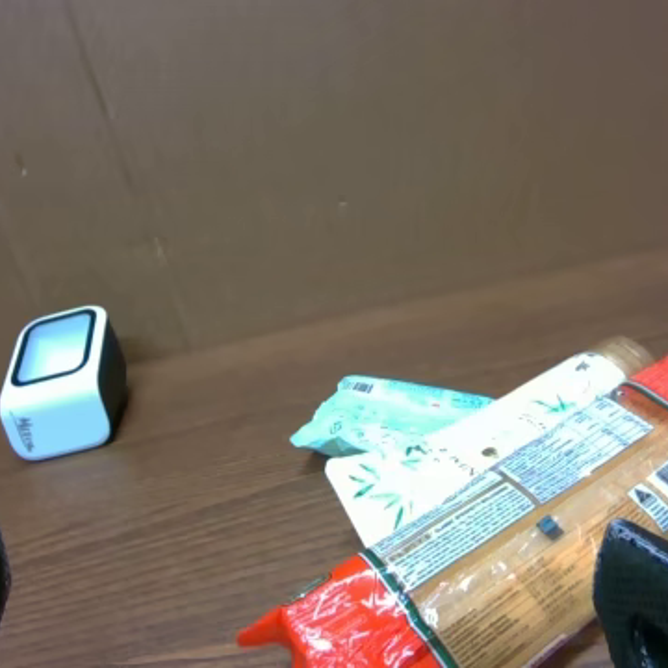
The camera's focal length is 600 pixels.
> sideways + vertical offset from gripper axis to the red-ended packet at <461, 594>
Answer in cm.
right by 6.5cm, down by 13.0cm
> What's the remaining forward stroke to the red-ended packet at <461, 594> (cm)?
10.8cm
